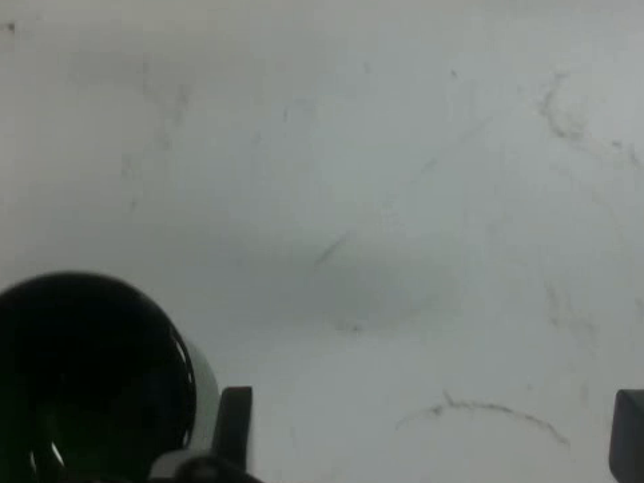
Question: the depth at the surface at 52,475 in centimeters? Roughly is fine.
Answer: 33 centimetres.

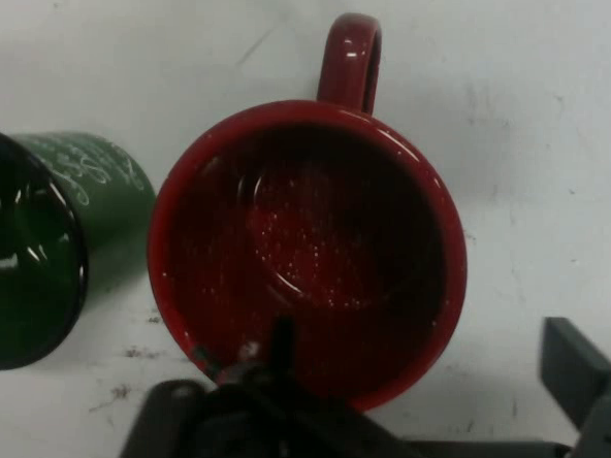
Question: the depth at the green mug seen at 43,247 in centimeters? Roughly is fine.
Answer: 31 centimetres.

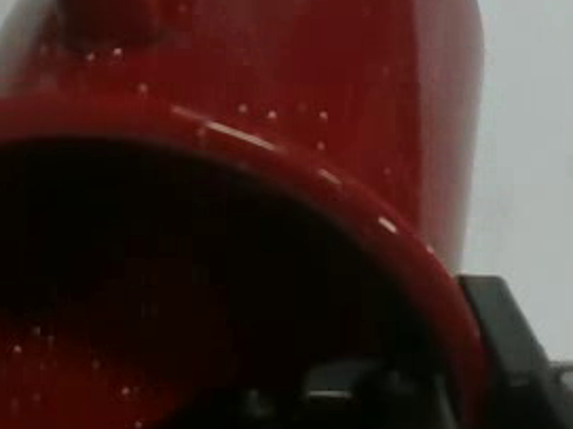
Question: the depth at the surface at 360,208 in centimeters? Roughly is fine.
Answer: 14 centimetres.

